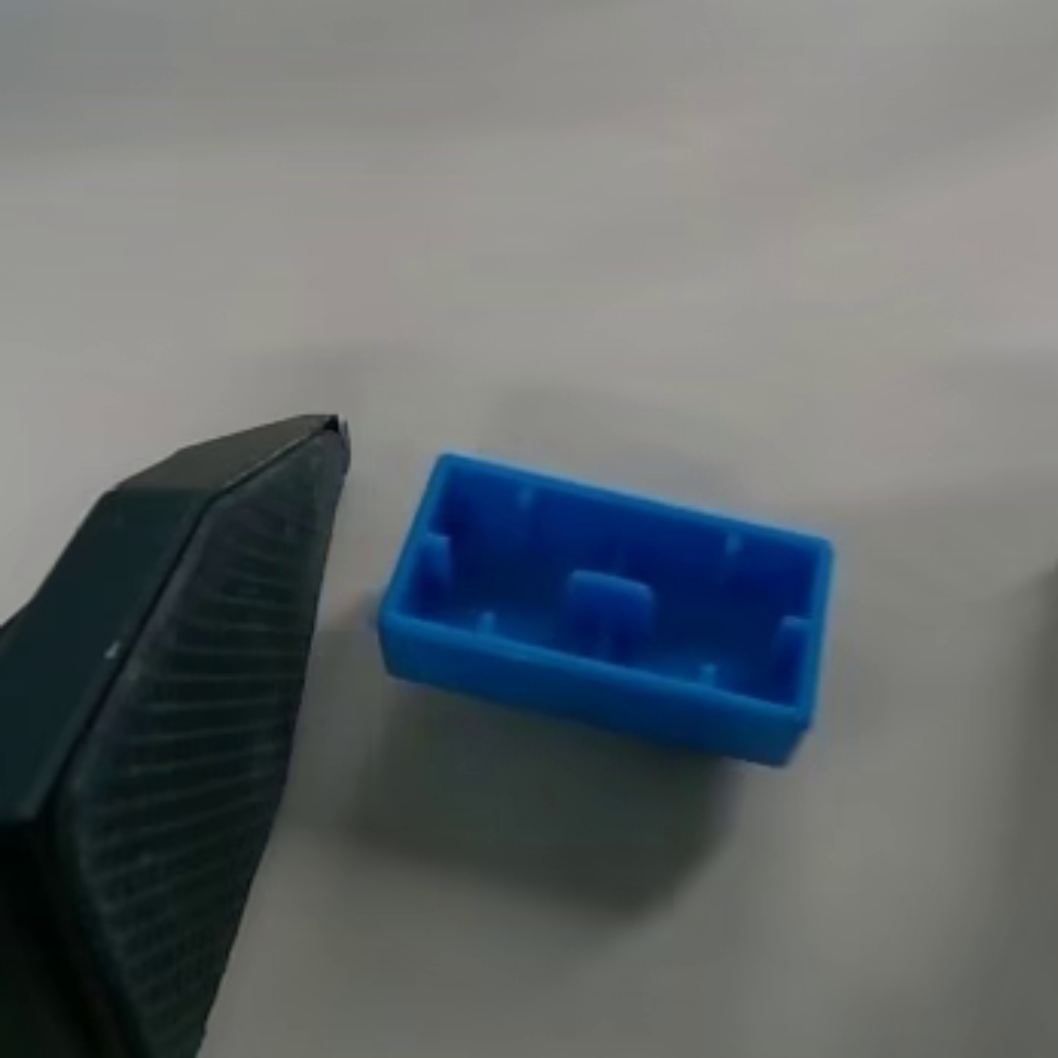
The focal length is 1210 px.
> Range to the blue block at (626, 614)? Give it in m. A rough figure will do. Digits only.
0.08
> The length of the blue block at (626, 614) is what? Give it in m. A rough figure will do. Digits only.
0.03
> Quick one: is the blue block at (626, 614) under 0.035 m wide?
Yes
